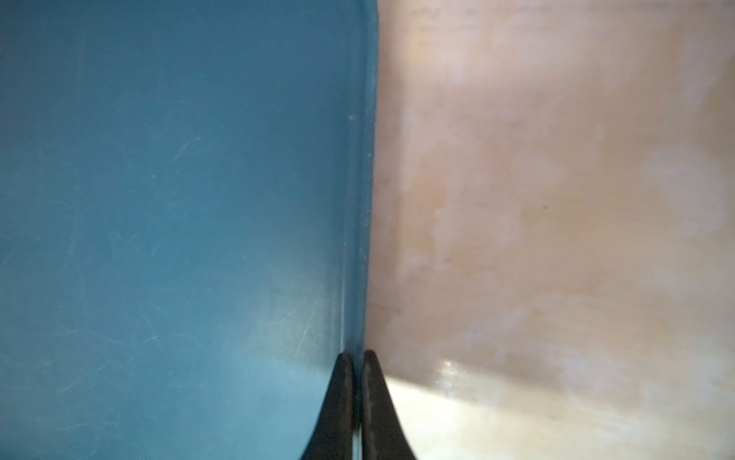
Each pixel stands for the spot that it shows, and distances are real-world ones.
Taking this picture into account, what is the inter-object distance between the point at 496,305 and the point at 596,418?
47mm

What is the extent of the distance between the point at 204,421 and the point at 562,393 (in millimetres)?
139

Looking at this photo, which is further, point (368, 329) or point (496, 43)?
point (368, 329)

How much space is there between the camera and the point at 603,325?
0.257 ft

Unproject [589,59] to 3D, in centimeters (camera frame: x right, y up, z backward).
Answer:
(6.2, 3.9, -6.9)

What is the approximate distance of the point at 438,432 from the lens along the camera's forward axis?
0.096 m

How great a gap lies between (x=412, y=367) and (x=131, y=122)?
0.421ft

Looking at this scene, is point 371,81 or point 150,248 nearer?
point 371,81

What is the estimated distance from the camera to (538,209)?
0.077 metres

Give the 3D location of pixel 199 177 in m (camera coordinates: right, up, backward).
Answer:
(-0.055, 0.013, -0.089)

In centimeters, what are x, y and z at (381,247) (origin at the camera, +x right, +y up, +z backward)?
(0.8, -0.9, -8.8)

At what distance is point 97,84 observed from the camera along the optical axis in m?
0.091

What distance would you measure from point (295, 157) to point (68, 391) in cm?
15.9

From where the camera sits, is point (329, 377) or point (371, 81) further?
point (329, 377)

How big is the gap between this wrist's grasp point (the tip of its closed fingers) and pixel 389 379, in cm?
1.4

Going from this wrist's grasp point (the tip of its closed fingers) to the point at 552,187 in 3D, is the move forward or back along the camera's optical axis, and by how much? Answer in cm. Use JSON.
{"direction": "back", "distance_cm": 1.9}

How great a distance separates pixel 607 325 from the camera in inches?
3.08

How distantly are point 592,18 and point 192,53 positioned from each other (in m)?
0.115

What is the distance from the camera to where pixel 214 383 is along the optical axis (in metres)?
0.106

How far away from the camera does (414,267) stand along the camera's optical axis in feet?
0.286

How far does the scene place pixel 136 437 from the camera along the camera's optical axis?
12.2cm

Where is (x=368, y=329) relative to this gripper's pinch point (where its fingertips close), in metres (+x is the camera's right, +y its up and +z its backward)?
(0.005, 0.012, 0.000)

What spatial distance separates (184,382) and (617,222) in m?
0.164

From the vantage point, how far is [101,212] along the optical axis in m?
0.099

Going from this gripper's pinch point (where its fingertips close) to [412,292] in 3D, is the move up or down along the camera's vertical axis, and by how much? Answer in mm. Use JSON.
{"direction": "up", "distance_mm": 27}
